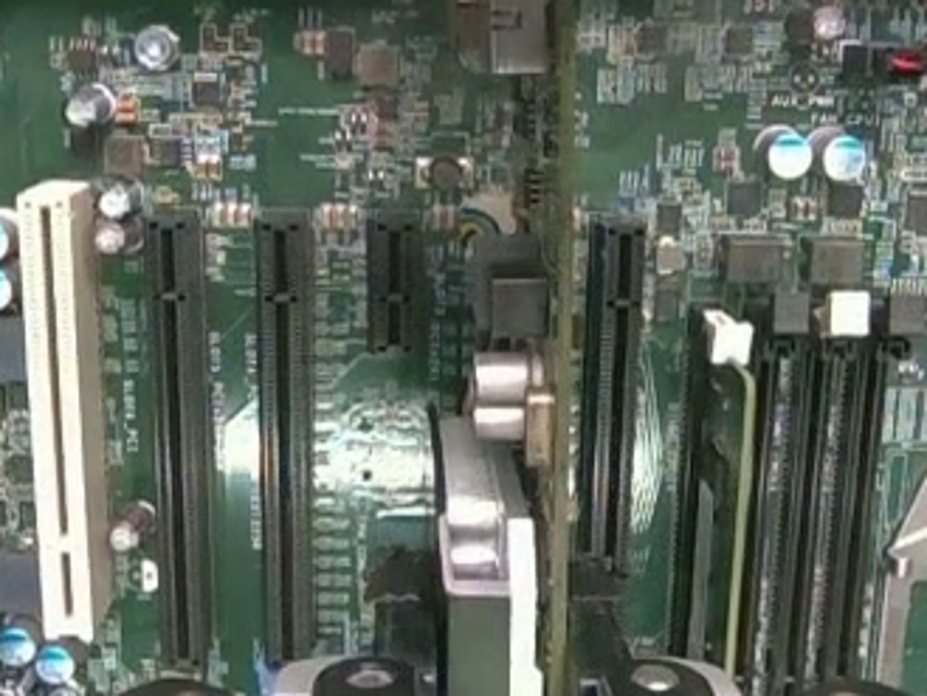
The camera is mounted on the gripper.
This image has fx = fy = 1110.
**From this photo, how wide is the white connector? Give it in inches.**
0.5 in

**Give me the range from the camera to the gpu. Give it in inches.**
5.1 in

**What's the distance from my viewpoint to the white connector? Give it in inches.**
8.0 in

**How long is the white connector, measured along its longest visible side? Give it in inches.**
3.5 in

